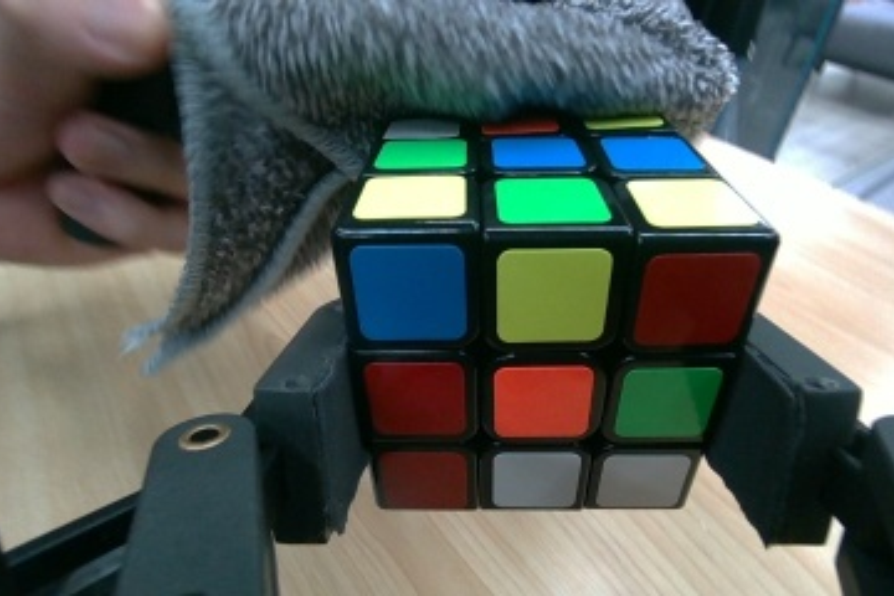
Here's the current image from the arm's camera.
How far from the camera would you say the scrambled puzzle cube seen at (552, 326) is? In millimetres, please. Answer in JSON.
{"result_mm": 74}

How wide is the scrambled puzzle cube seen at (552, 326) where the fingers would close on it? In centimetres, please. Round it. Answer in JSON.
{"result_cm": 5}

